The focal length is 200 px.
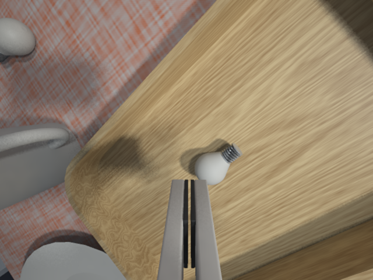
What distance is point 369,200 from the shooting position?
5.44 inches

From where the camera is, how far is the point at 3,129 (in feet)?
0.55

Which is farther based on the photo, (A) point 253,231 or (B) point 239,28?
(A) point 253,231

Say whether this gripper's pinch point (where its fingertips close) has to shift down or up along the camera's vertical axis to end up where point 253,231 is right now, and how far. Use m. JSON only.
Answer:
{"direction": "down", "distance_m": 0.051}

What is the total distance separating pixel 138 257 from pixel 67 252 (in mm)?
100

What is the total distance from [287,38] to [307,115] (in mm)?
55

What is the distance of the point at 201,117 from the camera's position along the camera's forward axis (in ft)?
0.53

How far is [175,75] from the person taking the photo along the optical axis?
14.9 centimetres

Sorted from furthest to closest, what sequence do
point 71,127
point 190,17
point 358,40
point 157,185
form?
point 71,127, point 157,185, point 190,17, point 358,40

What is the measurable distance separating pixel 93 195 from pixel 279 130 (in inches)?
7.18

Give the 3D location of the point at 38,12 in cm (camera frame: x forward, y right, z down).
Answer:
(19.5, -14.7, -12.8)

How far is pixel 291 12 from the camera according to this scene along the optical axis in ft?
0.43

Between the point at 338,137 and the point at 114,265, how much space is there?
0.24 metres

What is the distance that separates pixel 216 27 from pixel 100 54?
11.6 centimetres

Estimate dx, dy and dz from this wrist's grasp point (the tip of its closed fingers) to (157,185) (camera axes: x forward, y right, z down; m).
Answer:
(0.096, -0.029, 0.015)

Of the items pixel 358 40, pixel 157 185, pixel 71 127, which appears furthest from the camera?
pixel 71 127

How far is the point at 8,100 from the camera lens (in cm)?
23.2

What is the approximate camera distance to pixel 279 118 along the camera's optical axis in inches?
5.71

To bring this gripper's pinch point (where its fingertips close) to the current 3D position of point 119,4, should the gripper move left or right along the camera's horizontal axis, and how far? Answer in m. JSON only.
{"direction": "left", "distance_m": 0.059}

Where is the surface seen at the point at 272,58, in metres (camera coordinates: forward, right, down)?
(0.139, 0.061, -0.058)

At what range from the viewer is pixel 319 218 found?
0.15 meters

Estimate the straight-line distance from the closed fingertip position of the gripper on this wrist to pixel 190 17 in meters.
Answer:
0.14

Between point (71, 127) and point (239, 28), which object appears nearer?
point (239, 28)

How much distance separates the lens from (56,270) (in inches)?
9.89

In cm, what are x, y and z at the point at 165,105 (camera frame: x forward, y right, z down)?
(17.0, -1.9, -3.0)

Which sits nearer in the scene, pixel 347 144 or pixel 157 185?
pixel 347 144

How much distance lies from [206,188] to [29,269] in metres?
0.31
